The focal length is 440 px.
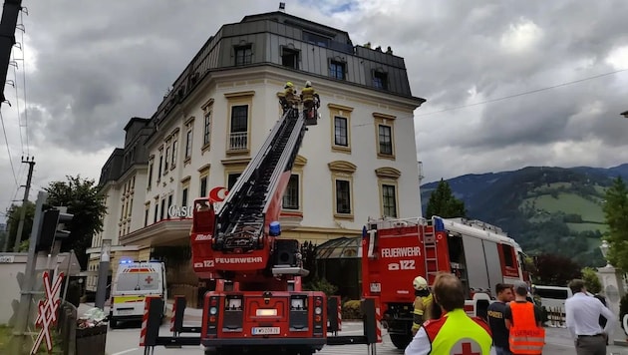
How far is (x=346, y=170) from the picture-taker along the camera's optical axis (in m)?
25.3

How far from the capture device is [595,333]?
5859mm

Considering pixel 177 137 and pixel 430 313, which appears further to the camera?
pixel 177 137

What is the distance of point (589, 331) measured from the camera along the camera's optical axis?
5.88m

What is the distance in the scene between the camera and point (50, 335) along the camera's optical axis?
8742mm

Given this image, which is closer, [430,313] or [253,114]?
[430,313]

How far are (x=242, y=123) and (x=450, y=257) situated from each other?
600 inches

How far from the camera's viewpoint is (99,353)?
9.02 metres

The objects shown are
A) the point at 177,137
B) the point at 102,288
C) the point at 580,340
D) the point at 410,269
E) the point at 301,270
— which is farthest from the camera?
the point at 177,137

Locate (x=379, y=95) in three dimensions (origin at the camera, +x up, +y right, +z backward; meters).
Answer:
(5.09, 4.04, -27.33)

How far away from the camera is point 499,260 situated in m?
14.1

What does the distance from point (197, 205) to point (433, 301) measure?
644cm

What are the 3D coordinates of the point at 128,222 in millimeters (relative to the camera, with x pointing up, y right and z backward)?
(-4179, -17130, -40656)

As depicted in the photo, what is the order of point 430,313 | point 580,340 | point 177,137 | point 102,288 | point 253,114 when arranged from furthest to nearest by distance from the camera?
point 177,137 > point 253,114 > point 102,288 > point 580,340 > point 430,313

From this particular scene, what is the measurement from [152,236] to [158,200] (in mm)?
6788

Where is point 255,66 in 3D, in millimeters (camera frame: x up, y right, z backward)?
(5986, -3141, -23766)

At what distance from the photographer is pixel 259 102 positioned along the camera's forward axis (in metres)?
23.8

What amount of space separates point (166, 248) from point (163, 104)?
12345 millimetres

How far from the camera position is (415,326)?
26.8 ft

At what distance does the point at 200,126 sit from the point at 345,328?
48.5ft

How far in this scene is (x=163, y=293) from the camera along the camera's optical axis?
18.5 metres

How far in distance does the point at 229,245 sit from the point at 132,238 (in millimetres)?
23110
